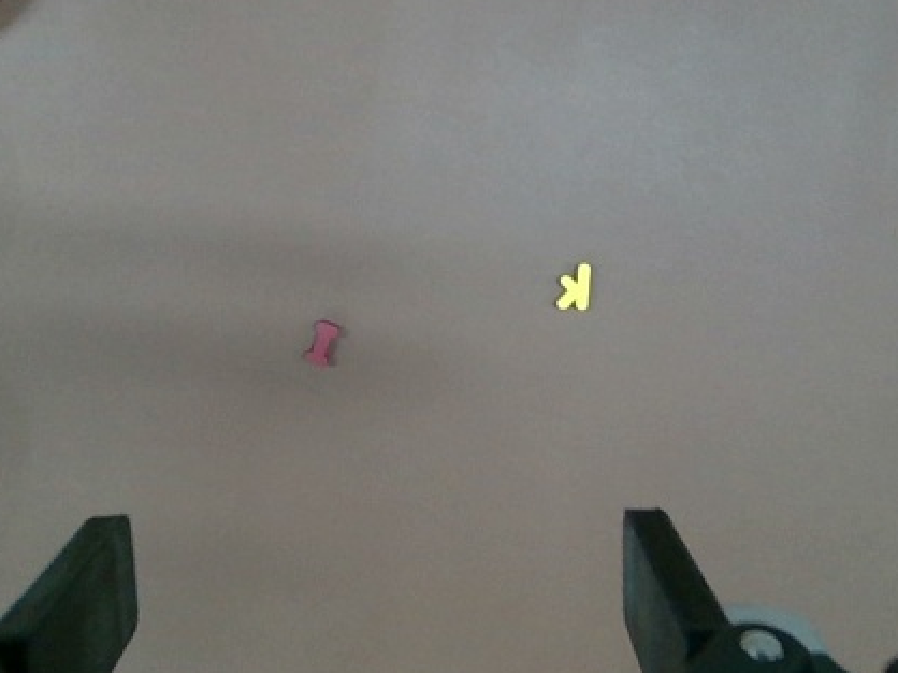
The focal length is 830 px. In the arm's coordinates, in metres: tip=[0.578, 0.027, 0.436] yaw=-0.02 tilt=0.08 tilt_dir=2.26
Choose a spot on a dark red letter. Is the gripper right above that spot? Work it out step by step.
Dark red letter: pixel (321, 342)
Going straight down, the gripper lands at: (449, 270)
Error right in the image ≈ -0.094 m
Error up in the image ≈ -0.051 m
Image right, in the arm's axes = (cos(yaw), sin(yaw)) = (cos(-0.02), sin(-0.02)) = (1.000, -0.020)
Image up, in the arm's axes = (-sin(yaw), cos(yaw)) = (0.020, 1.000)
Move = error right * image right + error up * image up = -0.094 * (1.000, -0.020) + (-0.051) * (0.020, 1.000) = (-0.095, -0.049) m
Goal = tip + move = (0.578, 0.027) + (-0.095, -0.049) = (0.483, -0.022) m
Length of the move = sqrt((-0.095)^2 + (-0.049)^2) = 0.107 m
Lined up (within 0.02 m)? 0.107 >= 0.02, so no
